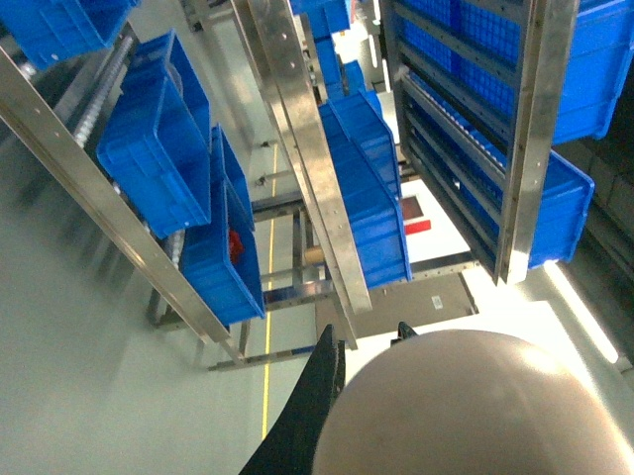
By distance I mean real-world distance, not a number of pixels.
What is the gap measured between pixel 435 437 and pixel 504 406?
0.012 m

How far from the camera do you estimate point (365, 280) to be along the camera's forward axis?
1330mm

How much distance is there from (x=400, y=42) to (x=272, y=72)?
1033mm

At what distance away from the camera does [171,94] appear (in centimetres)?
130.1

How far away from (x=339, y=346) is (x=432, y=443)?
55 millimetres

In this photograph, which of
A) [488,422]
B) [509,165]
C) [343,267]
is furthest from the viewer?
[343,267]

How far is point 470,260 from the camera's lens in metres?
1.489

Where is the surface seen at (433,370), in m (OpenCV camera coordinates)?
(0.019, 0.022, 0.071)

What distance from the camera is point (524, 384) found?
0.066 metres

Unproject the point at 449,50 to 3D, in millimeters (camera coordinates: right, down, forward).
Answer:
(398, -640, 1292)

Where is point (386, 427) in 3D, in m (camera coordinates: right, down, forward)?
(0.010, 0.030, 0.066)

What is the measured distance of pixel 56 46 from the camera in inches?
33.30

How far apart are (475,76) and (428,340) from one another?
4.260 ft

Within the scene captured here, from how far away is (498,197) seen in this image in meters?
1.297

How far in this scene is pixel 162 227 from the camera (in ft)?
3.804

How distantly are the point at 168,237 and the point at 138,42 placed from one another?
894 mm

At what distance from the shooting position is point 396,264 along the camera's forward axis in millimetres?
1303

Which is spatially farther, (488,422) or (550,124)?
(550,124)

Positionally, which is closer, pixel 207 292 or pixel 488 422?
pixel 488 422

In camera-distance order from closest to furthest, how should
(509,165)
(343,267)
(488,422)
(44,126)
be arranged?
1. (488,422)
2. (44,126)
3. (509,165)
4. (343,267)

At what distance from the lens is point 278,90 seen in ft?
2.766

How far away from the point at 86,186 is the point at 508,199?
1.094 m

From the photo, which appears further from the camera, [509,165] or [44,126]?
[509,165]
